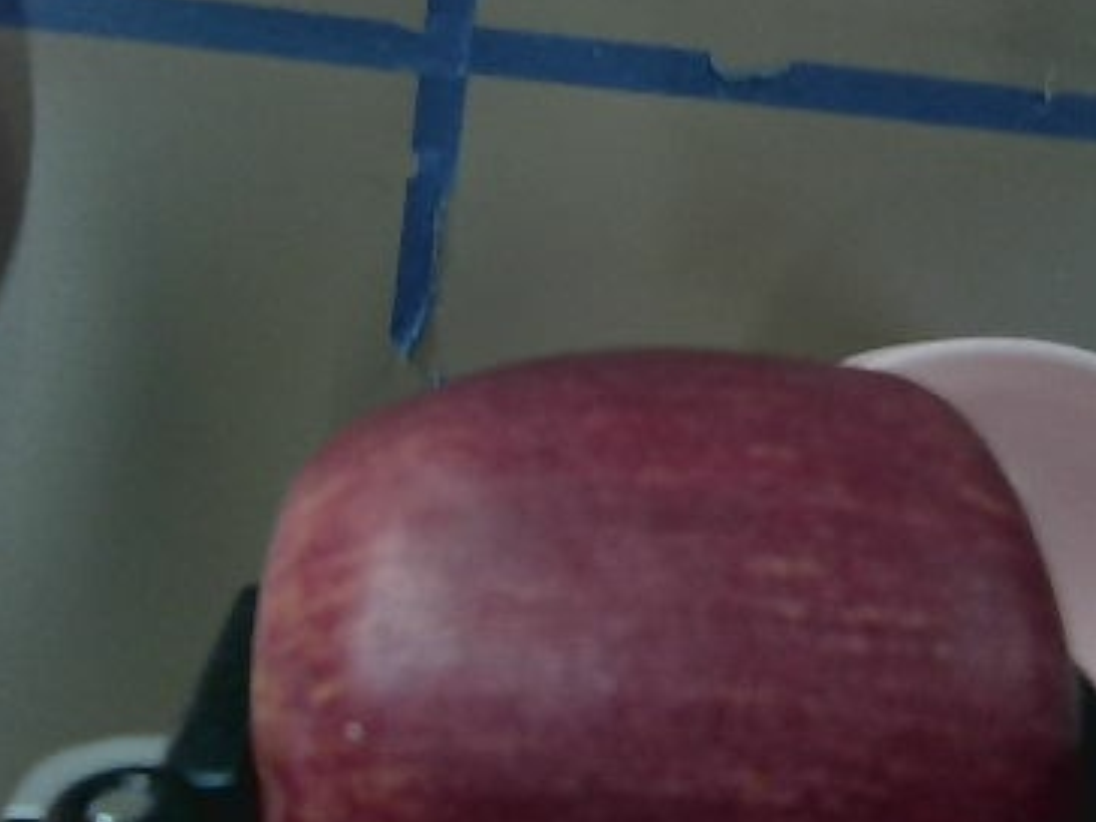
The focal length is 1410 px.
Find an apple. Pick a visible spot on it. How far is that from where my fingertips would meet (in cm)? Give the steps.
Where the fingertips would meet: at (622, 659), depth: about 15.9 cm
Apple: at (666, 697), depth: about 10.6 cm
Forward = object depth - fingertip depth = 10.6 - 15.9 = -5.3 cm
Right of the fingertips: about 0.0 cm
Down from the fingertips: about -1.0 cm
Distance = sqrt(forward^2 + right^2 + down^2) = sqrt((-5.3)^2 + 0.0^2 + (-1.0)^2) = 5.4 cm
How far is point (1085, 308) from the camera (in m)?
0.30
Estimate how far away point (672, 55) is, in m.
0.29
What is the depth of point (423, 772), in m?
0.11
